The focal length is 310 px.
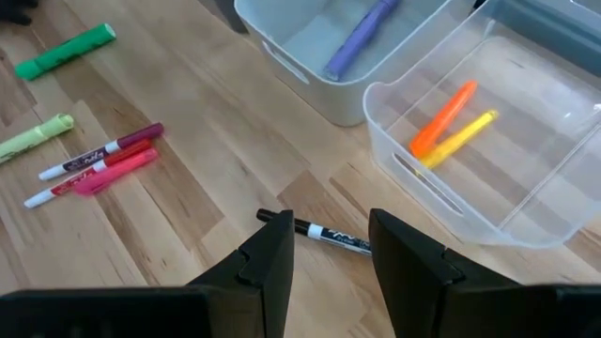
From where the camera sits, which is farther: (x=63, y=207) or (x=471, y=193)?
(x=63, y=207)

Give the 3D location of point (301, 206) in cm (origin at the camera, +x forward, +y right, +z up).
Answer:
(26.8, -0.4, -3.2)

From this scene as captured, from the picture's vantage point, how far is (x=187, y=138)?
0.306 meters

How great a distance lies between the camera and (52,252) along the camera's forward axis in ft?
0.941

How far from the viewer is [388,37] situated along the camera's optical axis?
0.307m

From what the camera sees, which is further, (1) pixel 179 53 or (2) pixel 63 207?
(1) pixel 179 53

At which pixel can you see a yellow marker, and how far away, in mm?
[459,138], 251 mm

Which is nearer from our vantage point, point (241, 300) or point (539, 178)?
point (241, 300)

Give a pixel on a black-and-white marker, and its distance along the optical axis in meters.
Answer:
[323,233], 0.248 meters

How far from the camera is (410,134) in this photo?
0.887 feet

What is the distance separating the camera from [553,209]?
9.22 inches

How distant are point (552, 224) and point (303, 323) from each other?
0.207 metres

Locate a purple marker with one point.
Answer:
[362,38]

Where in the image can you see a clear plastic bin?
(563, 178)

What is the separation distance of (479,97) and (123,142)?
0.343 m

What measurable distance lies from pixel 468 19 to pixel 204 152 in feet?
0.929

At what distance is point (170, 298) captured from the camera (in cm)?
3.5

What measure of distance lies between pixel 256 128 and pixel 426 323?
10.08 inches

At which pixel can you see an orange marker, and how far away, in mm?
[443,118], 260 mm

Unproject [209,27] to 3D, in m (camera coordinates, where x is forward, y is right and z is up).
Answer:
(0.351, -0.112, 0.164)

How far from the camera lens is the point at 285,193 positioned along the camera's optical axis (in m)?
0.274

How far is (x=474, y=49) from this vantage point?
0.288 meters
